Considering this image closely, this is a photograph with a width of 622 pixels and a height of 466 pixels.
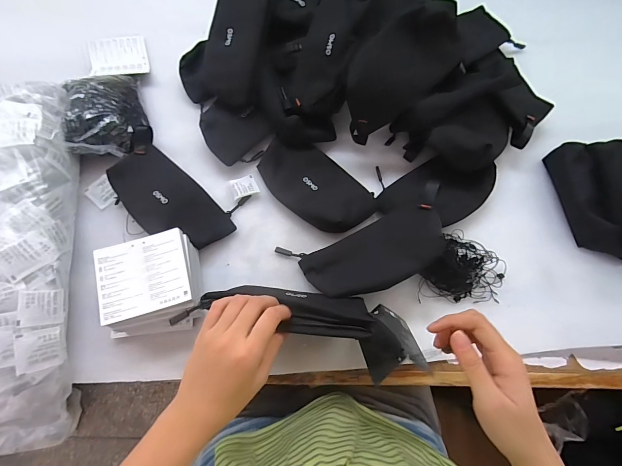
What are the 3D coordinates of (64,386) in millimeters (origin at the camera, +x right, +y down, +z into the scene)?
(-290, 180, 379)

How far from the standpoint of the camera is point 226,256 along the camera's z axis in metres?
0.45

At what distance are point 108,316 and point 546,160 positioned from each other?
64.9 centimetres

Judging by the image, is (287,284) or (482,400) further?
(287,284)

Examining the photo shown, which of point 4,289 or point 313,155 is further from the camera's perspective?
point 313,155

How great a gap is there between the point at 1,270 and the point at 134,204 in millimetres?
152

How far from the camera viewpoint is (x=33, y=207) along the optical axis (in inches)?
15.31

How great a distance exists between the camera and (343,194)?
45.8 cm

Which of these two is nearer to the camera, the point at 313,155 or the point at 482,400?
the point at 482,400

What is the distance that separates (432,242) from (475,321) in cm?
12.7

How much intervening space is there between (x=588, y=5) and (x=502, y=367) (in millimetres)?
911

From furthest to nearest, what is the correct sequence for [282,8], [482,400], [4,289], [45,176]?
1. [282,8]
2. [45,176]
3. [4,289]
4. [482,400]

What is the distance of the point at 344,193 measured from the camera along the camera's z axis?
461mm

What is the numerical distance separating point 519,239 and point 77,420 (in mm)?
1360

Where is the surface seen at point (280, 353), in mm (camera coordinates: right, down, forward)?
(-40, 155, 412)

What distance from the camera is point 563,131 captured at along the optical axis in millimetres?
836

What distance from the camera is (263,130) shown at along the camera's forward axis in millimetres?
513

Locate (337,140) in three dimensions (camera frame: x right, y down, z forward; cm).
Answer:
(4.2, -14.7, 51.1)

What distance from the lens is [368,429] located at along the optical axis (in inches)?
15.67

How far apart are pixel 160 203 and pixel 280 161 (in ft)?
0.58

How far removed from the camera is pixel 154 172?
0.45 meters

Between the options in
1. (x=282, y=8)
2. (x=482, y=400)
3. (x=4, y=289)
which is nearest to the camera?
(x=482, y=400)

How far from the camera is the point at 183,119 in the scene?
546mm
